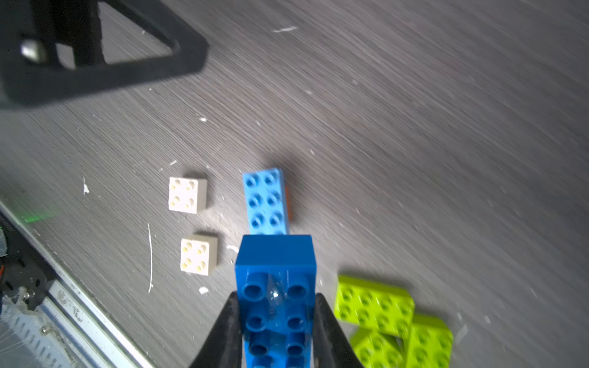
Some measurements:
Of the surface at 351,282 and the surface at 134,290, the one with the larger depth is the surface at 134,290.
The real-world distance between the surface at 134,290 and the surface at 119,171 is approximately 13.5 cm.
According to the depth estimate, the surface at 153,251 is 24.2 cm from the camera.
